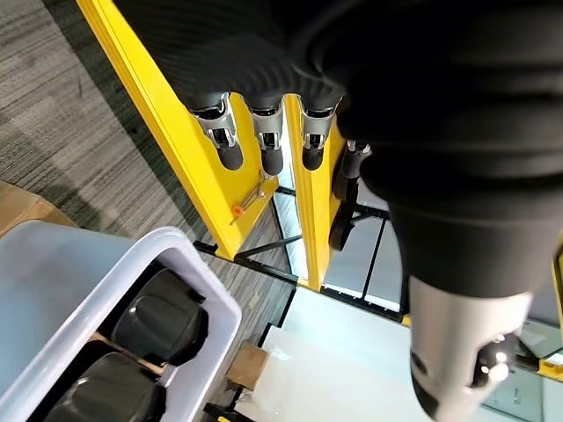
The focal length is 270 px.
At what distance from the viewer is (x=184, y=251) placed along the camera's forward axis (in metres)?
0.385

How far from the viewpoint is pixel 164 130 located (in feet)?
1.871

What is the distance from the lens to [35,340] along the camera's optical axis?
26.9 centimetres

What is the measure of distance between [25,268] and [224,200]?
19.66 inches

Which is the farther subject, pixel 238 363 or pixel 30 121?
pixel 238 363

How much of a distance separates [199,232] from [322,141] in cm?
89.6

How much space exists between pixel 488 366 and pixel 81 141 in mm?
747

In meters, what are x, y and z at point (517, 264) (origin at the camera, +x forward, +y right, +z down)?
(0.052, 0.043, 0.007)

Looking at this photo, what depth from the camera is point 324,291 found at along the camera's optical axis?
0.920 m

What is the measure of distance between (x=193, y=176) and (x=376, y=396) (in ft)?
6.188

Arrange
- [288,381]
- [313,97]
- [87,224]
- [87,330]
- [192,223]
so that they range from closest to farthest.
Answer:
[313,97], [87,330], [87,224], [192,223], [288,381]

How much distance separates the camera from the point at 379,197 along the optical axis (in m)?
0.065

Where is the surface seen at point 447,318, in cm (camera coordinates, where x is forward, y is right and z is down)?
(6.3, 3.6, 2.1)

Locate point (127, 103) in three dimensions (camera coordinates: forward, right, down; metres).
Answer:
(0.649, -0.379, -0.292)

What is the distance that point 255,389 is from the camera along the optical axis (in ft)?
5.672

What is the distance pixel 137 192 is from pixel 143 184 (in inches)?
1.08

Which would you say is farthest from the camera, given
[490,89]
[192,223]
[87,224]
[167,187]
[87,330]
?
[192,223]

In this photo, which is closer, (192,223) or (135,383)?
(135,383)

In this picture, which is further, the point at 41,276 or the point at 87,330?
the point at 41,276

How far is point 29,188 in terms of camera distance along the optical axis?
20.63 inches

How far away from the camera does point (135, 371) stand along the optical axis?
430mm

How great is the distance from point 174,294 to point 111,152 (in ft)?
1.327

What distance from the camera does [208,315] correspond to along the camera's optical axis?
1.891ft
